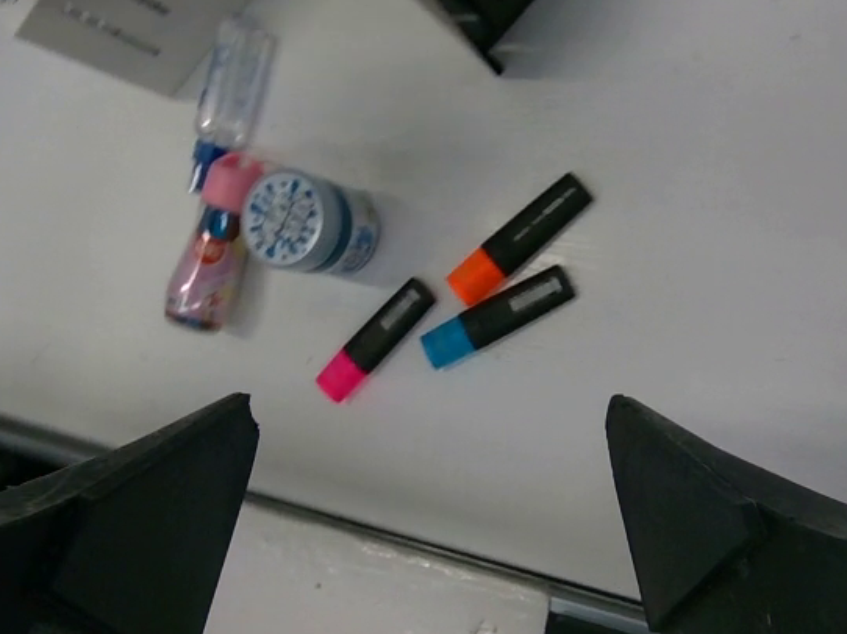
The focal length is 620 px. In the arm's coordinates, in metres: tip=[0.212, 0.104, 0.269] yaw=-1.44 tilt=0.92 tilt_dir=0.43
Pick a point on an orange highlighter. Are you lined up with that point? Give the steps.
Orange highlighter: at (530, 230)
Going straight down, the gripper lands at: (593, 359)
Error right in the image ≈ -0.036 m
Error up in the image ≈ 0.080 m
Image right, in the arm's axes = (cos(yaw), sin(yaw)) = (cos(-1.44), sin(-1.44)) = (0.130, -0.991)
Image up, in the arm's axes = (-sin(yaw), cos(yaw)) = (0.991, 0.130)
Move = error right × image right + error up × image up = -0.036 × (0.130, -0.991) + 0.080 × (0.991, 0.130) = (0.075, 0.046) m
Target = tip + move = (0.212, 0.104) + (0.075, 0.046) = (0.287, 0.150) m
Length of the move = √(0.075² + 0.046²) = 0.088 m
Lined up (within 0.02 m)? 0.088 ≥ 0.02, so no
